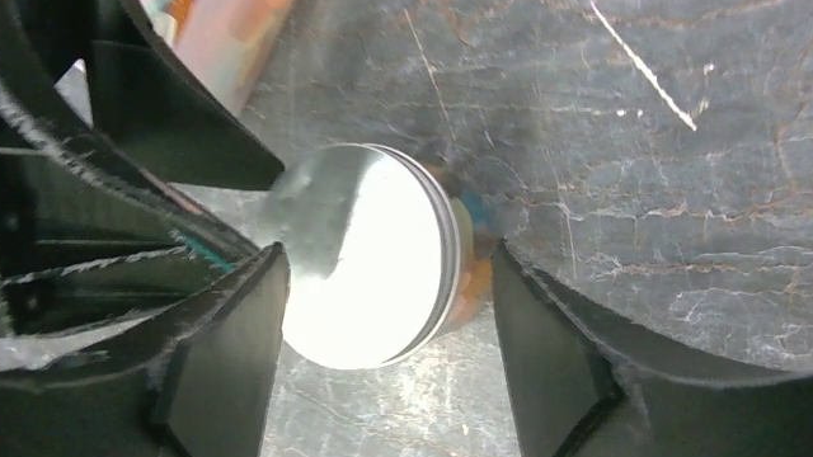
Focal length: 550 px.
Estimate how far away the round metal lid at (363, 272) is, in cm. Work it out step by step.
Physical span ≈ 7.9 cm
Edge pixels: (330, 147), (388, 362)
Span in pixels = √((388 − 330)² + (362 − 147)²) = 223 px
Distance from the camera = focal length × physical span / span in pixels = 550 × 7.9 / 223 = 19.5 cm
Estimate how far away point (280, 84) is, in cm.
30.8
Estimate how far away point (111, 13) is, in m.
0.195
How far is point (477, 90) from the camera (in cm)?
25.1
